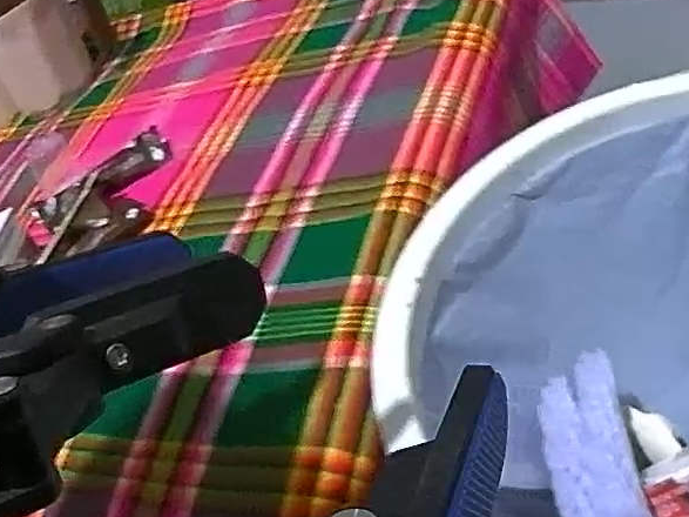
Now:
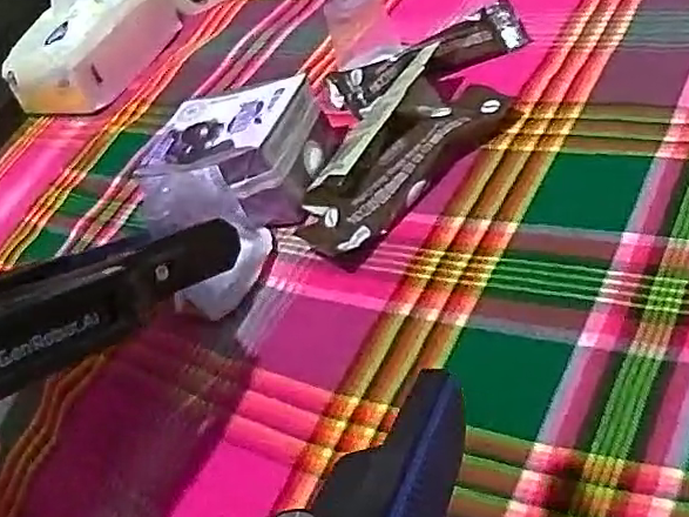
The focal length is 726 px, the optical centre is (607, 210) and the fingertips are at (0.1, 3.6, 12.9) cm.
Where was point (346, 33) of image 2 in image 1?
[49, 169]
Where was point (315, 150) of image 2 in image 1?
[23, 263]
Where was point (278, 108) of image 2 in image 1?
out of view
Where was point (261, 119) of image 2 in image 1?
out of view
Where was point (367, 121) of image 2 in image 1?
[54, 237]
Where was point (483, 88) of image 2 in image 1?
[129, 200]
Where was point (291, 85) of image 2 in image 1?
[3, 217]
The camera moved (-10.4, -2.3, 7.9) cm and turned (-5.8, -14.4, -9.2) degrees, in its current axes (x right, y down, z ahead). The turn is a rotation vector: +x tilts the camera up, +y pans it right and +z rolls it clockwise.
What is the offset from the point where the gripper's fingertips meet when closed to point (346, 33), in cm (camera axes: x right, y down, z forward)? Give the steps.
Same point in image 1: (49, 169)
Lens distortion: too large to triangulate
Depth: about 29.4 cm
Right of the camera: about -11.3 cm
Down from the camera: about -7.7 cm
From the fingertips = (right, down, depth) - fingertips = (-11.3, -7.7, 29.4) - (0.1, 3.6, 12.9) = (-11.4, -11.3, 16.5) cm
Between the fingers? no
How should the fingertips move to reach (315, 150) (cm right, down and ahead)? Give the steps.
Same point in image 1: (23, 263)
Lens distortion: too large to triangulate
Depth: about 26.4 cm
Right of the camera: about -11.3 cm
Down from the camera: about -2.3 cm
From the fingertips = (right, down, depth) - fingertips = (-11.3, -2.3, 26.4) - (0.1, 3.6, 12.9) = (-11.4, -5.9, 13.5) cm
Between the fingers? no
